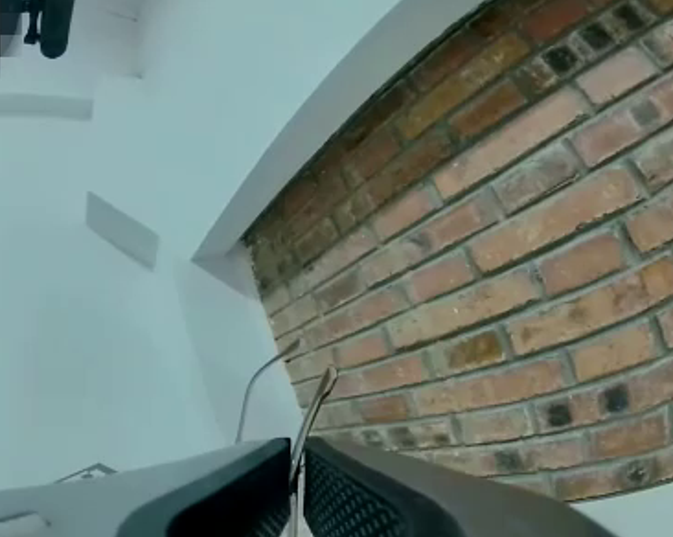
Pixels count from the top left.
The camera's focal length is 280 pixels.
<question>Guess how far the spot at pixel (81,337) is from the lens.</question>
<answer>0.436 m from the camera.</answer>
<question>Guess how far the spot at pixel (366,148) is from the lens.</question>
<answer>0.487 m from the camera.</answer>
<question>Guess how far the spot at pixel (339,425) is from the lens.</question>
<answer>0.536 m from the camera.</answer>
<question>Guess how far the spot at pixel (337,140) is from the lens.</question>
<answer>0.526 m from the camera.</answer>
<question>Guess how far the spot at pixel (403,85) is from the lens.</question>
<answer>0.437 m from the camera.</answer>
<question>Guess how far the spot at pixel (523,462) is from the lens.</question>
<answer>0.311 m from the camera.</answer>
